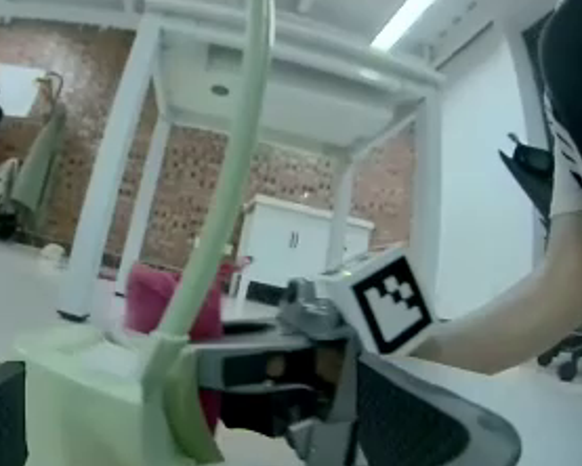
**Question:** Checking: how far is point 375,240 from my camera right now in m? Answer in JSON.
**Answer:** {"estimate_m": 3.31}

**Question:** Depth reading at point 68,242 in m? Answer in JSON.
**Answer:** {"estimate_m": 2.29}

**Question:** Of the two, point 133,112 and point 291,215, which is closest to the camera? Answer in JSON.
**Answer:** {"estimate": "point 133,112"}

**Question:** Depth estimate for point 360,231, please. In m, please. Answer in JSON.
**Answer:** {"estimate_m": 2.73}

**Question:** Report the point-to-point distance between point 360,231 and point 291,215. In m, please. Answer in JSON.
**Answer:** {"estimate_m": 0.61}

